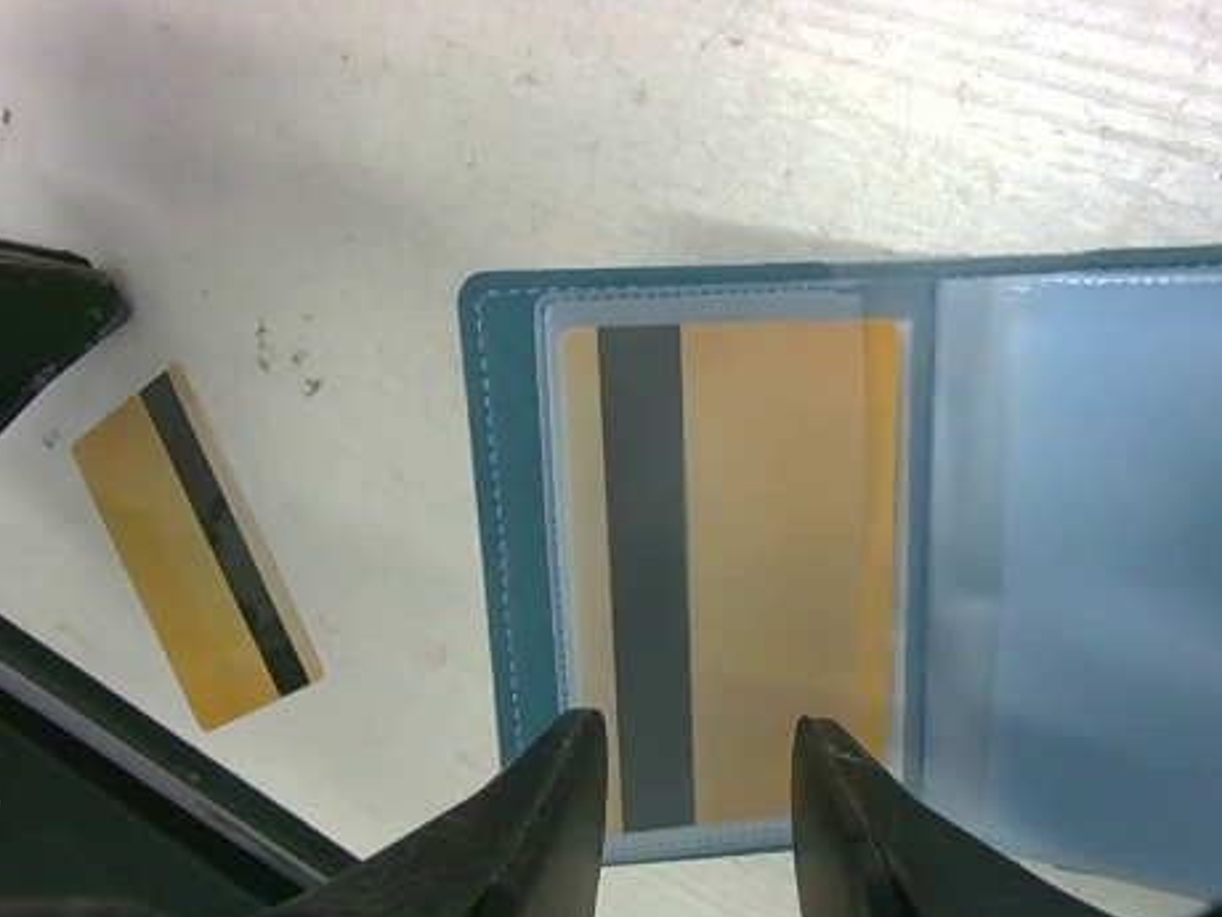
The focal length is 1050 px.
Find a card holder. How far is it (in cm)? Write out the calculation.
Pixel: (978, 509)
Endpoints: (1007, 262), (1031, 854)
Span in pixels = sqrt((1031 - 1007)^2 + (854 - 262)^2) = 592 px
True span: about 9.7 cm
Distance from the camera = focal length * true span / span in pixels = 1050 * 9.7 / 592 = 17.2 cm
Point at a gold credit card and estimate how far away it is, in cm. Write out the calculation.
Pixel: (152, 463)
Endpoints: (125, 405), (264, 704)
Span in pixels = sqrt((264 - 125)^2 + (704 - 405)^2) = 330 px
True span: about 8.4 cm
Distance from the camera = focal length * true span / span in pixels = 1050 * 8.4 / 330 = 26.7 cm
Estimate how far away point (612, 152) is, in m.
0.192
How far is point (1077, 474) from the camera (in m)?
0.160
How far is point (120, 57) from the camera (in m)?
0.238
